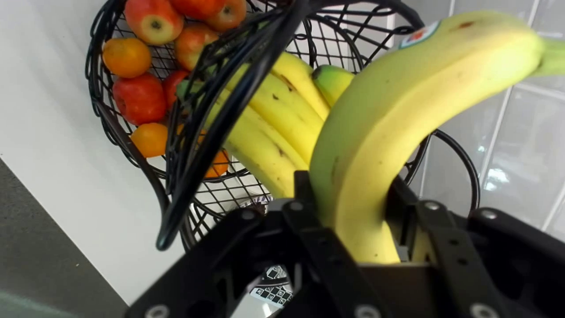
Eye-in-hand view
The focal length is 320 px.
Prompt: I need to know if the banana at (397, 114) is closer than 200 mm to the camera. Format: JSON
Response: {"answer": true}

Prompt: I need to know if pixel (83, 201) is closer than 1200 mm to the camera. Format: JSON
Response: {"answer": true}

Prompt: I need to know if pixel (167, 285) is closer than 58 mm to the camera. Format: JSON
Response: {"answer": false}

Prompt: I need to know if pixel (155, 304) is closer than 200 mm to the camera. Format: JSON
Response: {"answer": true}

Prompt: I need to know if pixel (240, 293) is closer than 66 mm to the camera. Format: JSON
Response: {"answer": false}

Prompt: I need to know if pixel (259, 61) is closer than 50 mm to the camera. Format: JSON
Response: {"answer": false}

